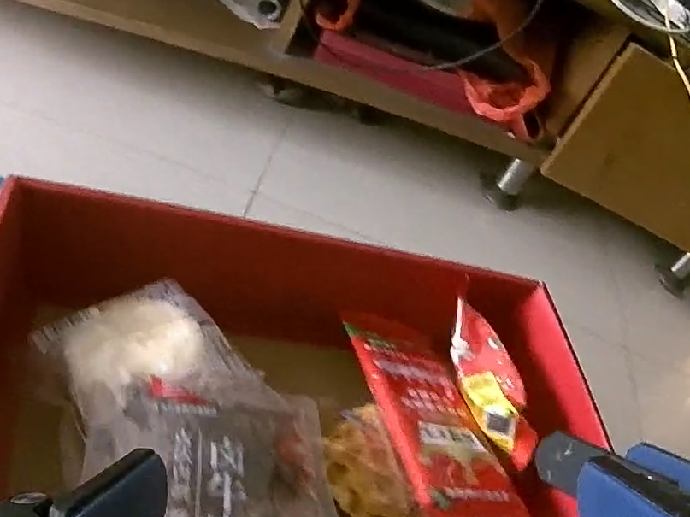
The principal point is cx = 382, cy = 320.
<question>If the camera's axes are x right, y down, z forward, what are the coordinates of the white bun pack relative to the camera, in cm?</question>
<answer>(-9.6, 1.0, 23.5)</answer>
